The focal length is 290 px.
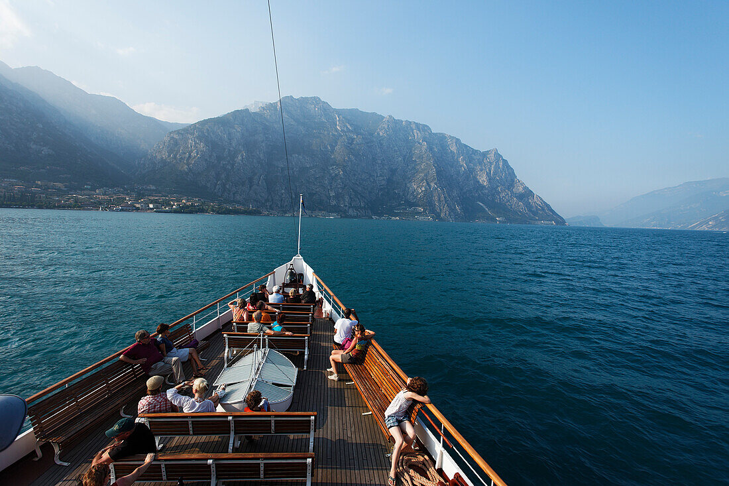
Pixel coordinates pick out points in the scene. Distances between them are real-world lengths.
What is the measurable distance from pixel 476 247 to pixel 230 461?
198 ft

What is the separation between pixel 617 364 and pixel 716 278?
42245mm

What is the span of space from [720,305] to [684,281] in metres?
12.9

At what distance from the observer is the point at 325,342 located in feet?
31.2

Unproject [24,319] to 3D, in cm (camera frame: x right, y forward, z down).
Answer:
(-1872, 1619, 424)

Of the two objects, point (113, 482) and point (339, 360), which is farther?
point (339, 360)

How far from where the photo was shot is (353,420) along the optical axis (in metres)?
5.93

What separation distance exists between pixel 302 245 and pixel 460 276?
3045 centimetres

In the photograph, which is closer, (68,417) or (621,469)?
(68,417)

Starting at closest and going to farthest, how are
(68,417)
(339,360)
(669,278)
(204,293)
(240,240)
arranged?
(68,417) → (339,360) → (204,293) → (669,278) → (240,240)

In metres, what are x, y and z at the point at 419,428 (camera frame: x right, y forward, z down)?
(0.98, 5.26, 3.32)

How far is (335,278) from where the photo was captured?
2872cm

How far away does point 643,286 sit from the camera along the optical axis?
3111cm

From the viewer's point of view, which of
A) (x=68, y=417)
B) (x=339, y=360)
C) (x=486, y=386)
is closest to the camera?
(x=68, y=417)

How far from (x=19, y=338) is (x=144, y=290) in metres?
8.25

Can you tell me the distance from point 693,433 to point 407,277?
68.8ft

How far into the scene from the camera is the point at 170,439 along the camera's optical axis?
521 cm

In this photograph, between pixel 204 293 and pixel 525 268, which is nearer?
pixel 204 293

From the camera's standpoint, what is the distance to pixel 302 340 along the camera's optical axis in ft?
25.7

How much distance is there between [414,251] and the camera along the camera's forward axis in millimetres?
49031

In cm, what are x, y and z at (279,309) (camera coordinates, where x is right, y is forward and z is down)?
(-288, 992, 224)

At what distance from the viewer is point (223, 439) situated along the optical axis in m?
5.25

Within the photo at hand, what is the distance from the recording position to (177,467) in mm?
3836
